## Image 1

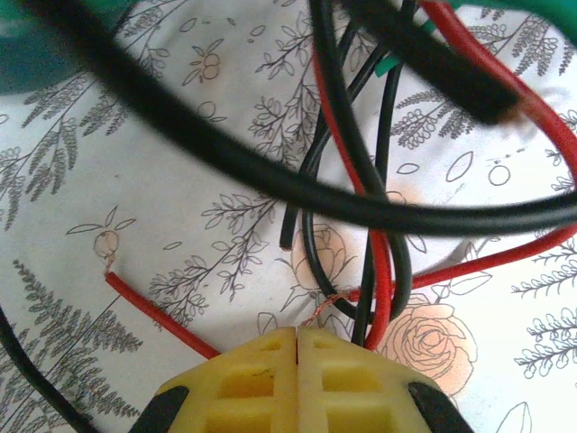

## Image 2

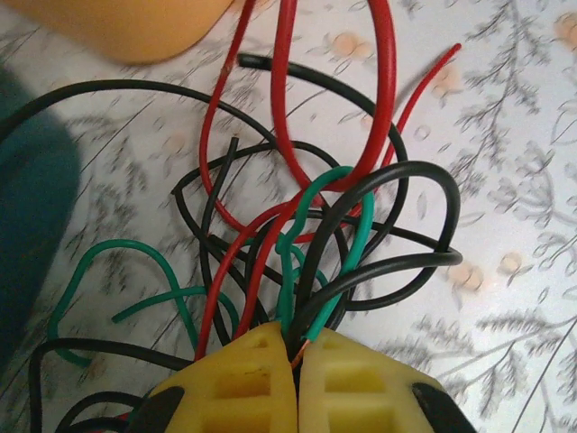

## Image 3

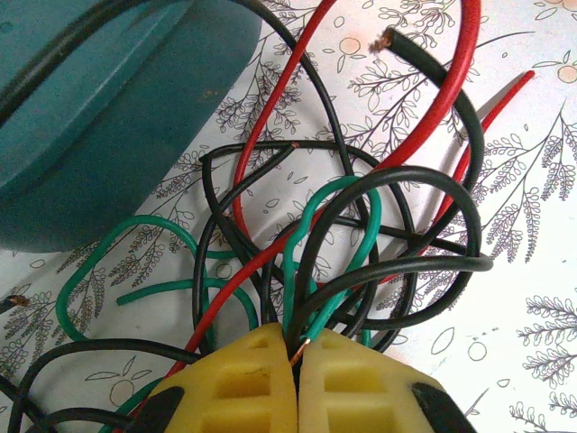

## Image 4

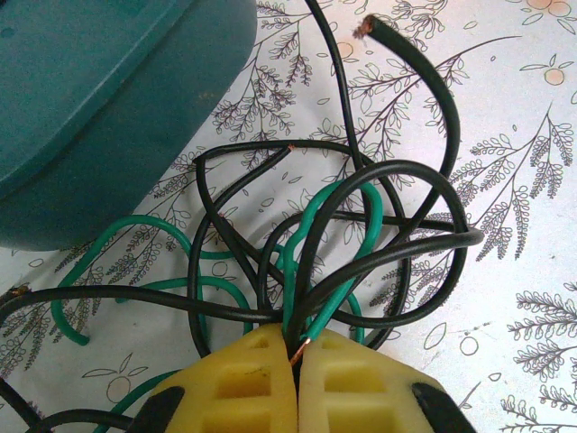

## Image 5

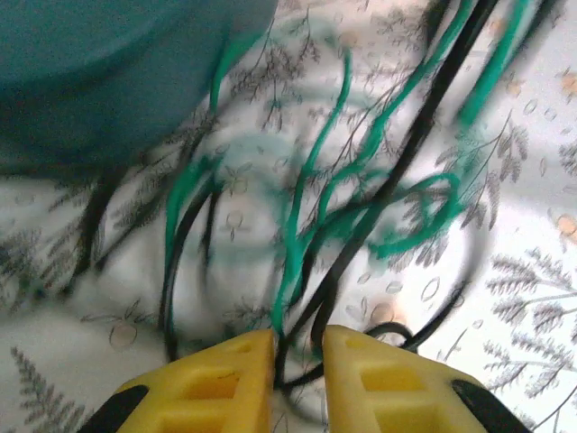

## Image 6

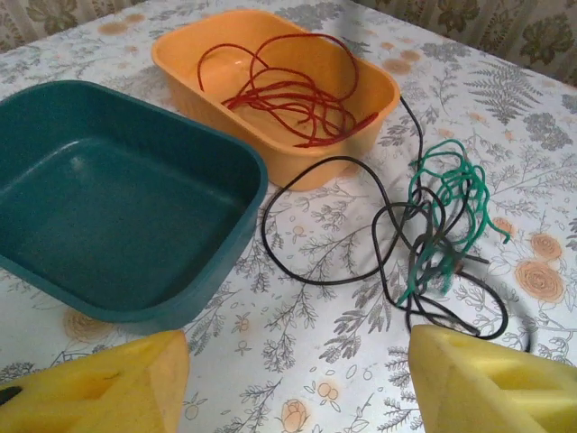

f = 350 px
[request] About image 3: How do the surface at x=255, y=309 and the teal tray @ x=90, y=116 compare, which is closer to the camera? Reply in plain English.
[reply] The nearer to the camera, of the surface at x=255, y=309 and the teal tray @ x=90, y=116, is the teal tray @ x=90, y=116.
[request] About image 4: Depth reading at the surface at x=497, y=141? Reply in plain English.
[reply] From the lens, the surface at x=497, y=141 is about 13.9cm away.
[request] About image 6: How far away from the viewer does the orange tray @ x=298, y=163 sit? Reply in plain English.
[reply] The range from the camera to the orange tray @ x=298, y=163 is 29.3cm.
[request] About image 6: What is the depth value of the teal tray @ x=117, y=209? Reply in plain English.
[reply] In camera coordinates, the teal tray @ x=117, y=209 has a depth of 31.0cm.
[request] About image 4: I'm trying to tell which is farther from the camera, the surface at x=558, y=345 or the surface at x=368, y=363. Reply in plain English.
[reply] Comparing how far the surface at x=558, y=345 and the surface at x=368, y=363 are from the camera, the farther is the surface at x=558, y=345.
